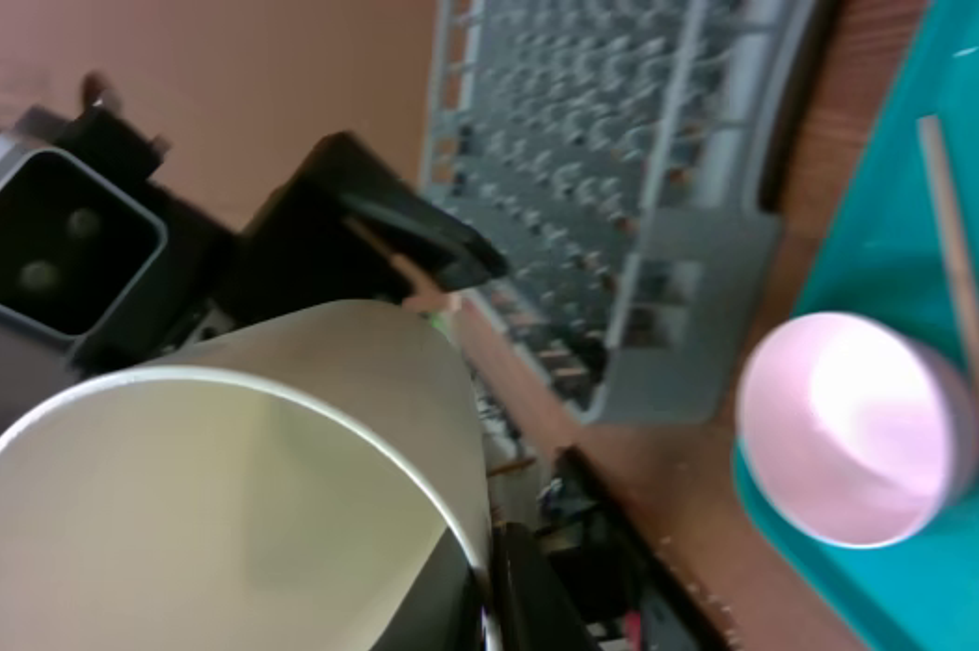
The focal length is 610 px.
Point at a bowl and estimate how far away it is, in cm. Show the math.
Location: (860, 449)
Endpoints: (773, 506), (929, 350)
Span in the image = √((929 − 773)² + (506 − 350)²) = 221 px
True span ≈ 11.9 cm
Depth = focal length × true span / span in the image = 610 × 11.9 / 221 = 32.8 cm
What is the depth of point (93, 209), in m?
0.161
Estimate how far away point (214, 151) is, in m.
0.817
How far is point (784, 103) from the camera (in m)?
0.367
